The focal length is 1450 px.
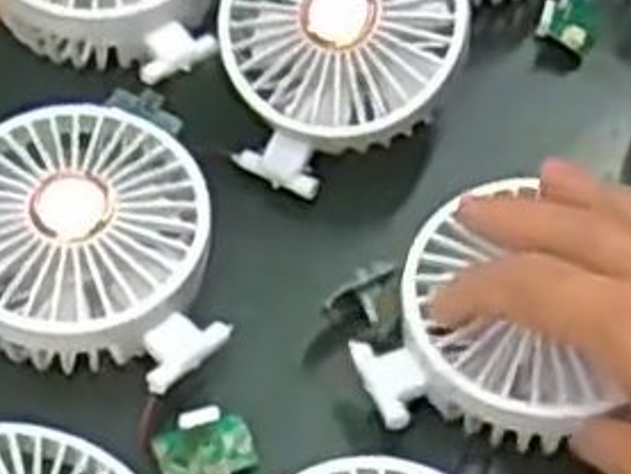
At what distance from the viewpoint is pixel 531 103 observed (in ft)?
1.838

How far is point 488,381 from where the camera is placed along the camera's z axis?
44.8 centimetres

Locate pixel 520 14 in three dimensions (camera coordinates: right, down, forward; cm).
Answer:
(8.1, -8.8, 57.2)

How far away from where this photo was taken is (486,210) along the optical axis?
0.473 m

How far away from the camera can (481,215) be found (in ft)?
1.555

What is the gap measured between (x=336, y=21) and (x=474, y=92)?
0.083 meters

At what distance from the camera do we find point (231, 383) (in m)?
0.482

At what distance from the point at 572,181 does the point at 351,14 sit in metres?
0.099

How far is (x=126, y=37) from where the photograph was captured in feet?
1.731

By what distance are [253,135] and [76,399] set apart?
117 mm

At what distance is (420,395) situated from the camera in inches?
18.33

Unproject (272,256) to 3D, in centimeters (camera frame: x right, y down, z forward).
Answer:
(-1.5, 0.7, 51.3)

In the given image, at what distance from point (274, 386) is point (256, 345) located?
0.017 m

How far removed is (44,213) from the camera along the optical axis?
46.9 centimetres

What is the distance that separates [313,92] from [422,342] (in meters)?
0.113

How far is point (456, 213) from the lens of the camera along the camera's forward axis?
0.477m

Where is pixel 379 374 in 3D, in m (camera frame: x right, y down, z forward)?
(0.020, 0.044, 0.464)

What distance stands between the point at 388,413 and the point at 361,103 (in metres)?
0.117
